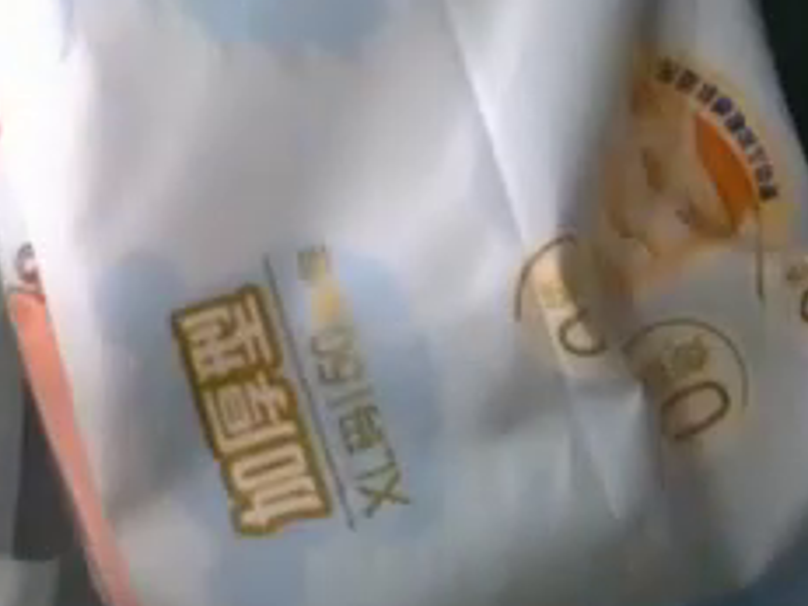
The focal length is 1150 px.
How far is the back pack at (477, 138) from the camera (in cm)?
9.1
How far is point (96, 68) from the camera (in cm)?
8.5
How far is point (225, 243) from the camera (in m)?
0.086
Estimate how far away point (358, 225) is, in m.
0.085
